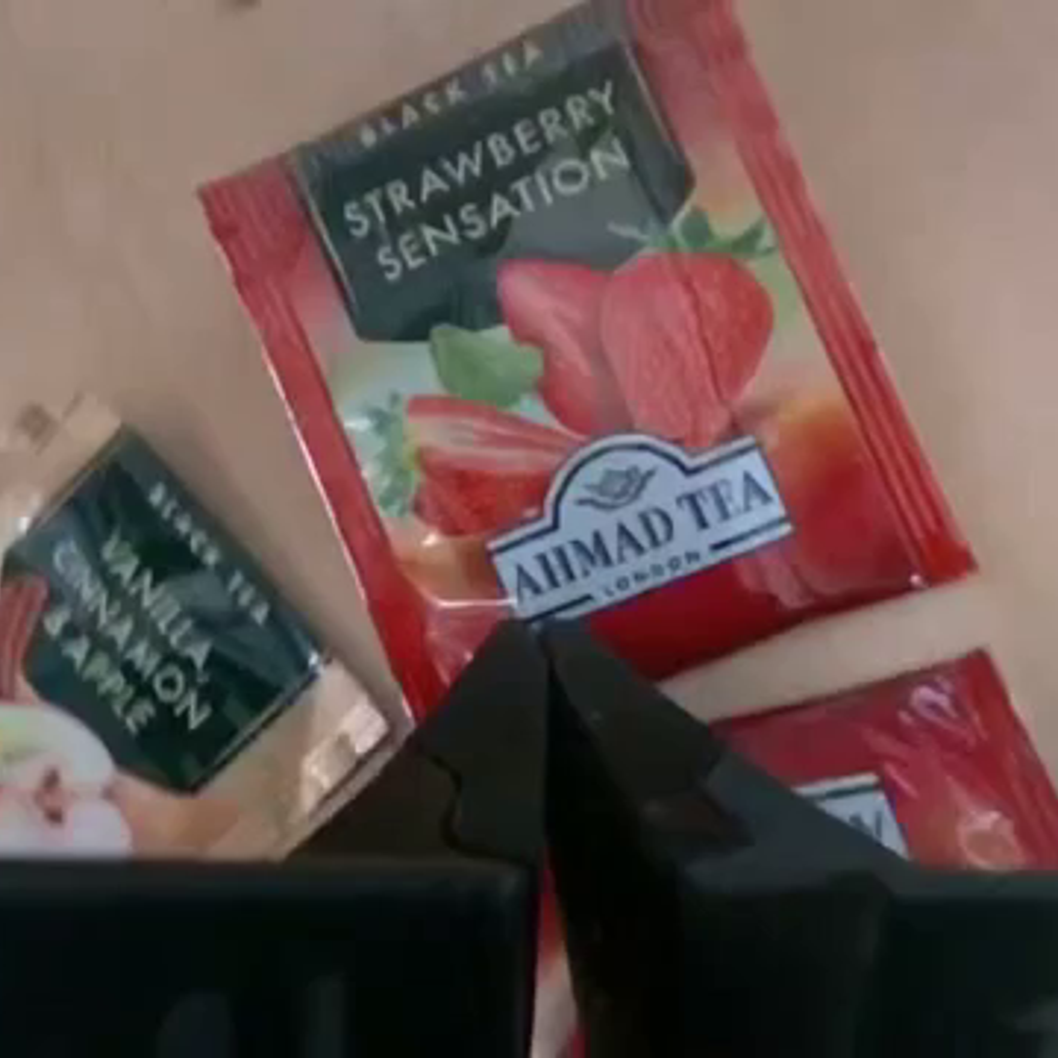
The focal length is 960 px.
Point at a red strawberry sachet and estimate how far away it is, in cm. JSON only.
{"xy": [603, 424], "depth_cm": 10.0}
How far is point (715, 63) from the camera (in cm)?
10.8
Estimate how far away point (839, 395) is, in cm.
9.8
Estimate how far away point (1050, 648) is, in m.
0.102
